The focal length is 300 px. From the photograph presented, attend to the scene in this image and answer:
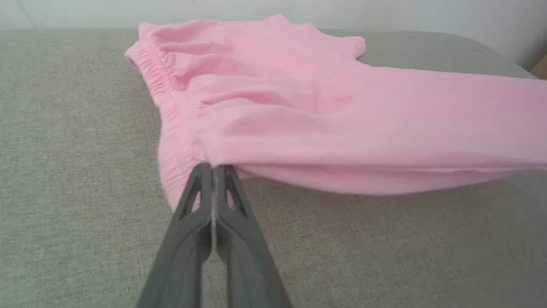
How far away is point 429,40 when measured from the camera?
1.790 ft

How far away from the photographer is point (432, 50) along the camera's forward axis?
0.511 metres

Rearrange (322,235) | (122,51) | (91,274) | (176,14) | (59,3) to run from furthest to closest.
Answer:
(176,14), (59,3), (122,51), (322,235), (91,274)

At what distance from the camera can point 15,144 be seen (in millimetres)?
181

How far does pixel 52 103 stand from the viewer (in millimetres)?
214

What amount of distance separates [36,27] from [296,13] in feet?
1.506

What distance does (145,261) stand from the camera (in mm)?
162

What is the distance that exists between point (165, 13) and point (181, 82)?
35.0 centimetres

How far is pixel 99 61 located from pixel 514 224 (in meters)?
0.388

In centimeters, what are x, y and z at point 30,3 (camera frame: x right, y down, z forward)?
(-36.3, -22.5, 38.2)

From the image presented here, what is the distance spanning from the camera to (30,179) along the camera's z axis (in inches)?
6.64

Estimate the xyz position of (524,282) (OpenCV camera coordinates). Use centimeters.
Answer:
(17.4, 8.9, 23.9)

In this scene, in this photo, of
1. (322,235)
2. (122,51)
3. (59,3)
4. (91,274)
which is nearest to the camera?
(91,274)

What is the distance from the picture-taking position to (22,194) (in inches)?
6.36

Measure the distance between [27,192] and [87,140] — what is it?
51 mm

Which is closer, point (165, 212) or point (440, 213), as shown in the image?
point (165, 212)

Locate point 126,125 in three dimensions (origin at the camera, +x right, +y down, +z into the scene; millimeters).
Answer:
(-112, -21, 216)

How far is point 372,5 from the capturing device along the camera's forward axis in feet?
2.085

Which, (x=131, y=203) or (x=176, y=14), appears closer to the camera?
(x=131, y=203)

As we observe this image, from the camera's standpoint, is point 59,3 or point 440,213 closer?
point 440,213

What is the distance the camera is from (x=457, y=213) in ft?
0.835

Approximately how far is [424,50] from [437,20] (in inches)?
12.48

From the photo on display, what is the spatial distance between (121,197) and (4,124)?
0.372 feet
